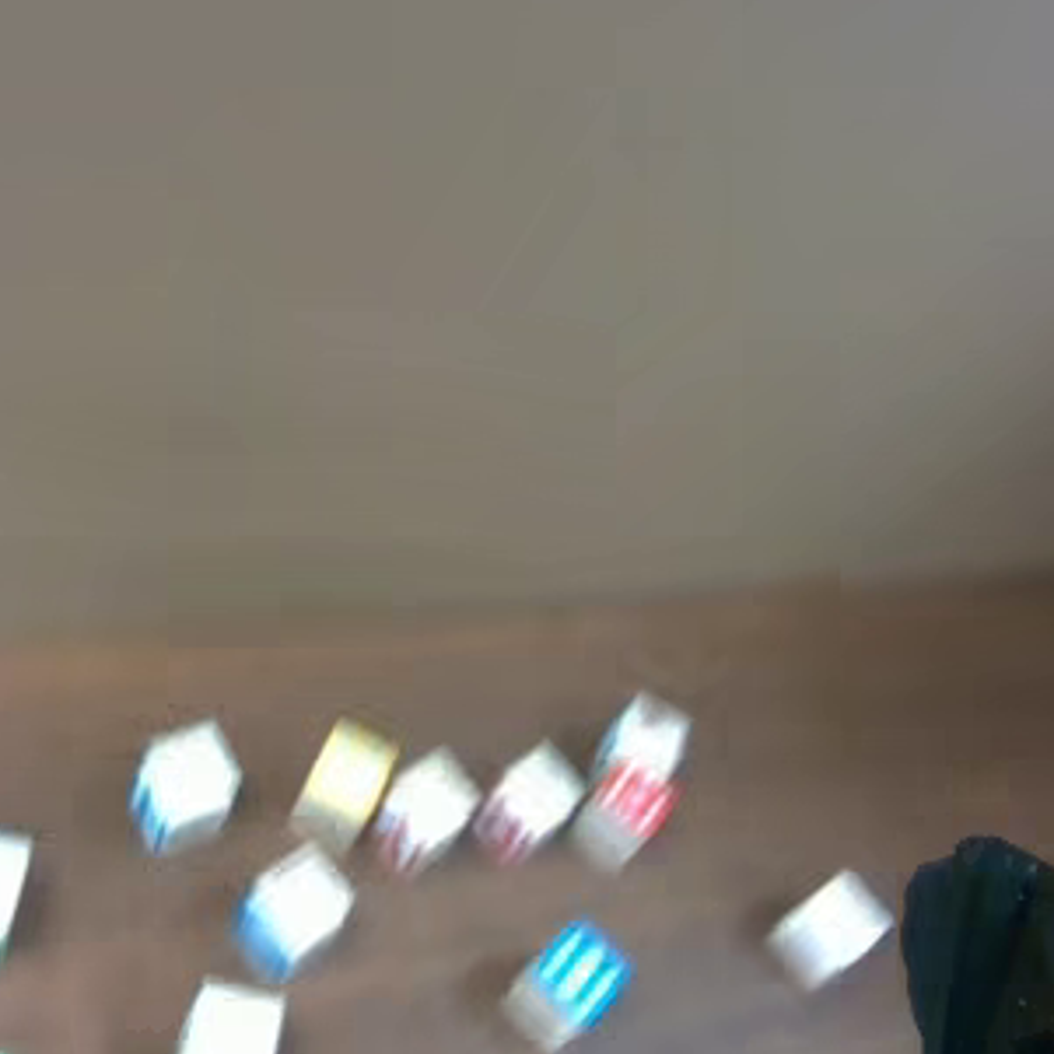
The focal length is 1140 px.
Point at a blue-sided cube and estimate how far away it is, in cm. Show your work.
Pixel: (558, 999)
Edges: (524, 1032), (611, 945)
Size in pixels = sqrt((611 - 524)^2 + (1032 - 945)^2) = 123 px
Real size ≈ 5.1 cm
Depth = focal length * real size / size in pixels = 1140 * 5.1 / 123 = 47.3 cm
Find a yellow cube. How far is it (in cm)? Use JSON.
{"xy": [358, 758], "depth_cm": 47.5}
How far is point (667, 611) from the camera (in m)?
0.64
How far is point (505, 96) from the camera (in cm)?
36.0
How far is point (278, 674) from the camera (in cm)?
52.7
